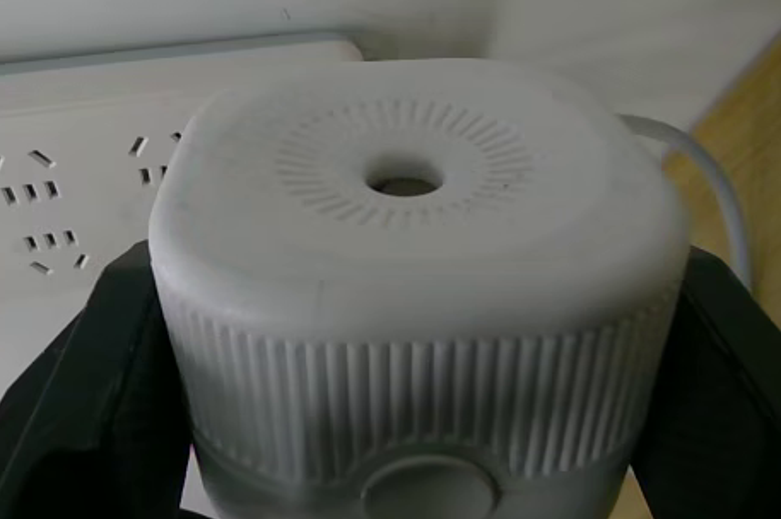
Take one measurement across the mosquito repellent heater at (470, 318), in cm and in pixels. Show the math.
Real span: about 5.1 cm
Edge pixels: (169, 329), (671, 312)
Apparent span = sqrt((671 - 169)^2 + (329 - 312)^2) = 502 px
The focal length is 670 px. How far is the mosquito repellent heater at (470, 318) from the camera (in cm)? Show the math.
Distance from the camera = focal length * real span / apparent span = 670 * 5.1 / 502 = 6.8 cm
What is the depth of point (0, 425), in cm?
6.1
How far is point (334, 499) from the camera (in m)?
0.069
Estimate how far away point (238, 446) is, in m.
0.069
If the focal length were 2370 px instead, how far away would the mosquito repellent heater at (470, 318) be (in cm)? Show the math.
Distance from the camera = focal length * real span / apparent span = 2370 * 5.1 / 502 = 24.1 cm
